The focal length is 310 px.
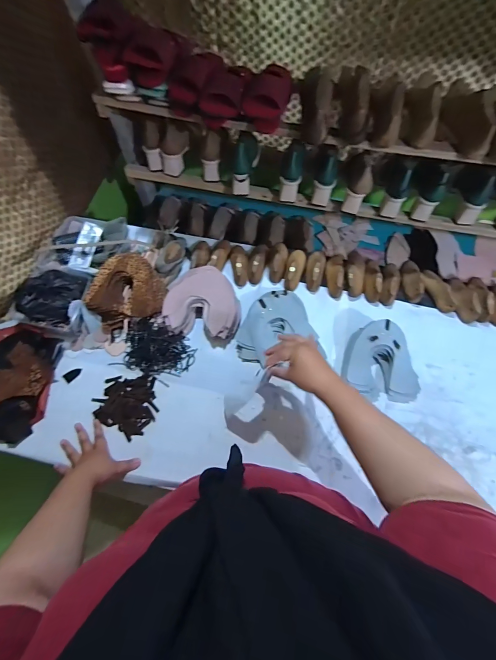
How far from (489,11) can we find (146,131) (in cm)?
88.1

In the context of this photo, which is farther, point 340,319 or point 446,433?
point 340,319

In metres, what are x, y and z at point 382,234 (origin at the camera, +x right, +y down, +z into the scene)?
(0.497, -0.353, 1.157)

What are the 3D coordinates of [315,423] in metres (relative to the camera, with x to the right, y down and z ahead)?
(0.153, 0.212, 0.711)

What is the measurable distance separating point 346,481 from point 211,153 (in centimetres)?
88.9

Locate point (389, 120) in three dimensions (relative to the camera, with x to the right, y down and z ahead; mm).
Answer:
(299, -443, 659)

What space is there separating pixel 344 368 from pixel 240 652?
0.634 m

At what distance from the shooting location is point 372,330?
0.748m

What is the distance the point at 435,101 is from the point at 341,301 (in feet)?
1.552

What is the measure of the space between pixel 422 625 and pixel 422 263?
3.694ft

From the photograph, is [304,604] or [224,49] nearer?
[304,604]

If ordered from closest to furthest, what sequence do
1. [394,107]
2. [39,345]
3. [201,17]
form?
1. [394,107]
2. [39,345]
3. [201,17]

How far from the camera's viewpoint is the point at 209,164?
2.896 feet

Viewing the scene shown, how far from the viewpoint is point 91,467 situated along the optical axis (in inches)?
23.47

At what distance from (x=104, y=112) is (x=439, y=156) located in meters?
0.835

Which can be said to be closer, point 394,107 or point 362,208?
point 394,107

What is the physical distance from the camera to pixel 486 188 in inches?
30.94

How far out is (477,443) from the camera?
27.50 inches

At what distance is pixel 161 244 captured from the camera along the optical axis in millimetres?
952

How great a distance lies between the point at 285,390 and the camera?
2.447 ft

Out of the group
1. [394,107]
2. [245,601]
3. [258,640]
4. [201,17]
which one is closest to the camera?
[258,640]

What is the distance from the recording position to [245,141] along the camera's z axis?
80.5 cm

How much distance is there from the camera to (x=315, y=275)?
2.789 feet
